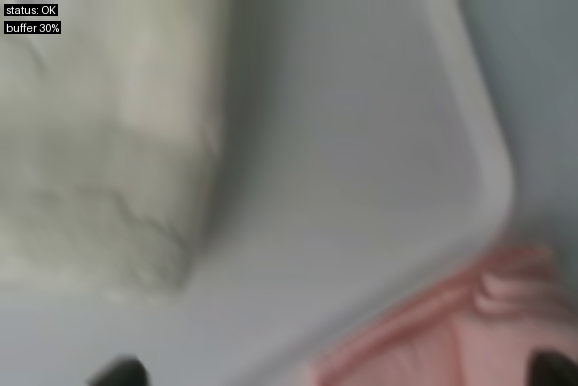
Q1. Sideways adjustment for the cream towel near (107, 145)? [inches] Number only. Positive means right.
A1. -2.2

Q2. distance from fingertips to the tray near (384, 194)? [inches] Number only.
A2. 5.4

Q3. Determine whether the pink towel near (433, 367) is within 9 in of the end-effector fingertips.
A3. yes

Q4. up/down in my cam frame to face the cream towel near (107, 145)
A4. up

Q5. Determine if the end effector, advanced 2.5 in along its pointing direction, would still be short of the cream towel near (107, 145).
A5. no

